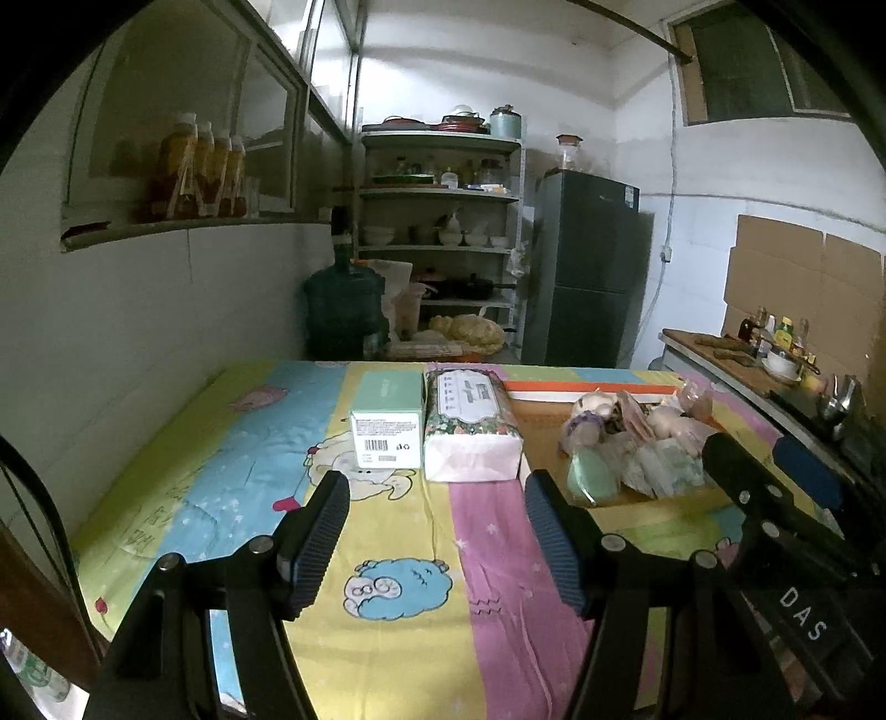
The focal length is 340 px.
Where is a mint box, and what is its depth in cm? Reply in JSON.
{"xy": [389, 401], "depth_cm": 30.5}
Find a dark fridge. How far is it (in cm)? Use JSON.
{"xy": [588, 238], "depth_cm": 175.1}
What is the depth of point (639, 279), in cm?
195.1
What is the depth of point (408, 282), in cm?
140.8
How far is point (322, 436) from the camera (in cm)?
36.3
